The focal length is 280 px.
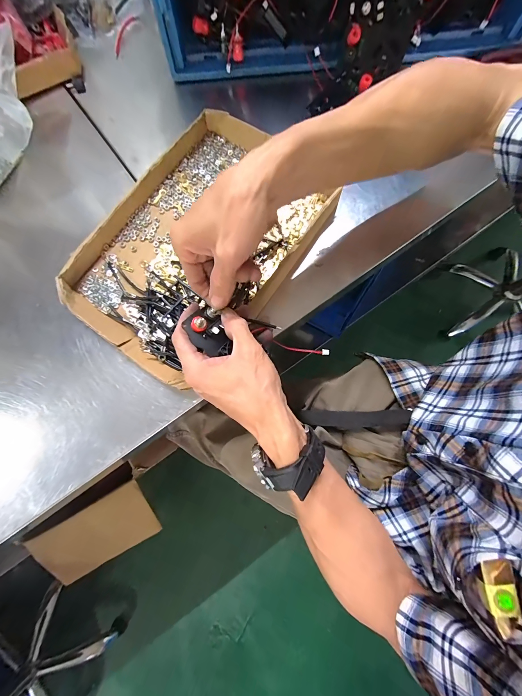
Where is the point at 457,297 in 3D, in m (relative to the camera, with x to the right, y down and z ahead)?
(0.792, -0.200, 1.133)

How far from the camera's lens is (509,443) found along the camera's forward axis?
0.742 feet

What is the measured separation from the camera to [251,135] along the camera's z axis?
39.2 cm

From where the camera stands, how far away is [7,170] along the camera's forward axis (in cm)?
39.7

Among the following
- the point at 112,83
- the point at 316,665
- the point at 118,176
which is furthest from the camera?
the point at 316,665

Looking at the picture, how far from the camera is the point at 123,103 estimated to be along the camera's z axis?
1.447ft

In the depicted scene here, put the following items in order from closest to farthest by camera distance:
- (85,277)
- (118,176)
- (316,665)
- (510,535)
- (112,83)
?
1. (510,535)
2. (85,277)
3. (118,176)
4. (112,83)
5. (316,665)

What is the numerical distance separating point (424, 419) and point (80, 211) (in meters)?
0.600

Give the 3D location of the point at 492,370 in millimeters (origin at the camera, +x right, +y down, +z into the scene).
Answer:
(256, 26, 308)

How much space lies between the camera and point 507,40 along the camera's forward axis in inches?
17.21

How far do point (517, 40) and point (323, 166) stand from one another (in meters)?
0.485

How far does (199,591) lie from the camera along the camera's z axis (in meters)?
0.979

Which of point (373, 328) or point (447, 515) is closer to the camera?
point (447, 515)

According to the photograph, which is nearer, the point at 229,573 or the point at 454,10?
the point at 454,10

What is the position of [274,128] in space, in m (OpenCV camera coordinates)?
(0.024, -0.391, 0.508)

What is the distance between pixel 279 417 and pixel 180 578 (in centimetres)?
113.6

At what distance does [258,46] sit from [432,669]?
0.755 meters

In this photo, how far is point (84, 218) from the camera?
0.465 meters

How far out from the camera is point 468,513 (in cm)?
25.5

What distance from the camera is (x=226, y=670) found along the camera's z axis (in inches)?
36.02

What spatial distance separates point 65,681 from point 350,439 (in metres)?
1.292

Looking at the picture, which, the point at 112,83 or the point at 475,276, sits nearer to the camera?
the point at 112,83

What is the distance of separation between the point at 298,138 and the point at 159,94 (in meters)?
0.398
